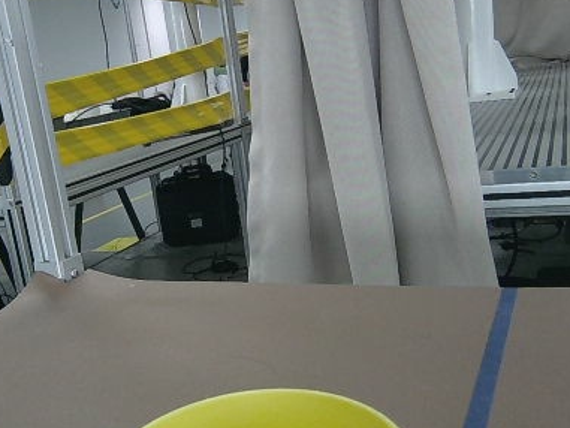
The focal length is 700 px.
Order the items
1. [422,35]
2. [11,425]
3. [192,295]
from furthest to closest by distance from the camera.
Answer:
[422,35] > [192,295] > [11,425]

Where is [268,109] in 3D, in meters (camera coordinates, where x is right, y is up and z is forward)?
(-0.026, 0.162, 1.091)

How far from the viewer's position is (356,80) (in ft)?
3.328

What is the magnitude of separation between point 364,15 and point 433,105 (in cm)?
16.2

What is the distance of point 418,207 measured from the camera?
1041 millimetres

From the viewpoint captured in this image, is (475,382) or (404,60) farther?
(404,60)

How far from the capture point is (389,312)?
48.5cm

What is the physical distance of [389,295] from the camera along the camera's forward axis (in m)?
0.517

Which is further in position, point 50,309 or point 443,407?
point 50,309

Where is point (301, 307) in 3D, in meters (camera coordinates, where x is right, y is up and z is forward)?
(0.012, -0.069, 0.512)

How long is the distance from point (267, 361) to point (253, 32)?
75.7 centimetres

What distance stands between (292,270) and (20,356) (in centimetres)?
67.5

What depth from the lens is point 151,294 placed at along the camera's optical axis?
58.1 centimetres

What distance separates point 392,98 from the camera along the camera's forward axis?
102.5 centimetres

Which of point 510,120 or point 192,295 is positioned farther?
point 510,120

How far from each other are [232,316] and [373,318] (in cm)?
10.3

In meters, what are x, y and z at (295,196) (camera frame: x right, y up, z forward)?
(0.016, 0.027, 1.104)

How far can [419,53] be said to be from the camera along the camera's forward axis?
3.257 feet

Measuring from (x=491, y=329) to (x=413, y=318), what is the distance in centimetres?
5.2

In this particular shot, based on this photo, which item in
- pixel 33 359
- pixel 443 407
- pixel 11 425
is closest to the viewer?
pixel 443 407

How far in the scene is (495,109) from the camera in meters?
1.807

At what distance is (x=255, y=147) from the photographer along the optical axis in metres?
1.127

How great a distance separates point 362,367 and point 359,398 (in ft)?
0.121
